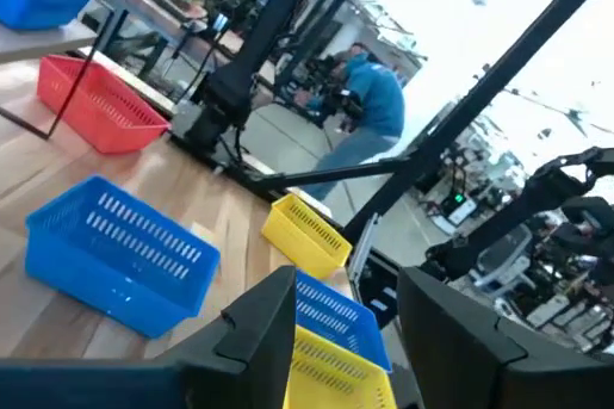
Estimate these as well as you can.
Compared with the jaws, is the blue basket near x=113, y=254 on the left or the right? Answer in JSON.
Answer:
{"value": "left"}
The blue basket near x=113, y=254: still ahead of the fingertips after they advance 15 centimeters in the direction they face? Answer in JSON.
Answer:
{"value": true}
